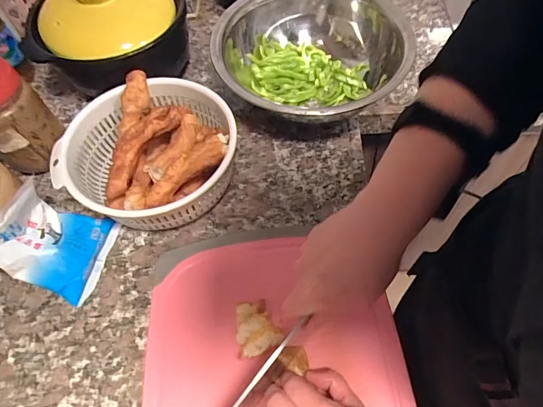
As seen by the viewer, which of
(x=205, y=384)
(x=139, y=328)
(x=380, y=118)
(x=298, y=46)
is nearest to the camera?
(x=205, y=384)

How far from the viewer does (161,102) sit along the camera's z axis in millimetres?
578

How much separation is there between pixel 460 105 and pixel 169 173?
0.32 m

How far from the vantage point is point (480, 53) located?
32.0 centimetres

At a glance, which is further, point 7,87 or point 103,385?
point 7,87

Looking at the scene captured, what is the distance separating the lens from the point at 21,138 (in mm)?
518

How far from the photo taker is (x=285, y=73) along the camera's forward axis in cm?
62.3

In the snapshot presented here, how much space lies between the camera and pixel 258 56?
635mm

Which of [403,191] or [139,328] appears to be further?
[139,328]

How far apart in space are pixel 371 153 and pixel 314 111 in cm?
28.6

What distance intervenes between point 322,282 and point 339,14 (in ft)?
1.42

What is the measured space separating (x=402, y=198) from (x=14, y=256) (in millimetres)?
418

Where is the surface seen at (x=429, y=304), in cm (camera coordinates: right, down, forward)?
(15.2, 9.7, 36.0)

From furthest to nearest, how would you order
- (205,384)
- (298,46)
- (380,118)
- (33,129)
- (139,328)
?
(298,46) → (380,118) → (33,129) → (139,328) → (205,384)

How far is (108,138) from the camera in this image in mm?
569

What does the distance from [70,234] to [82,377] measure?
163mm

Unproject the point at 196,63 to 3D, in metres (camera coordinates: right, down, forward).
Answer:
(-0.124, -0.234, 0.688)

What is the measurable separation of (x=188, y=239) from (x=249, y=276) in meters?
0.10

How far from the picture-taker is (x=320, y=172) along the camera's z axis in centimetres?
54.5

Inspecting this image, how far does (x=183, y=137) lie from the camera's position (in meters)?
0.50

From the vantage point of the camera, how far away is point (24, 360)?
0.45m

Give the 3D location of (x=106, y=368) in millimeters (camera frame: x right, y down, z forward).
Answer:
(-179, 182, 431)
